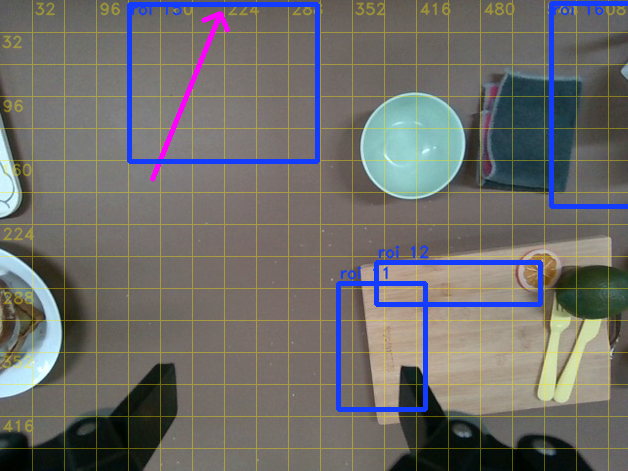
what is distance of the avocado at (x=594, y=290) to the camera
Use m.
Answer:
0.441 metres
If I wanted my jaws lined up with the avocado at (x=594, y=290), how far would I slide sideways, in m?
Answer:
0.339 metres right
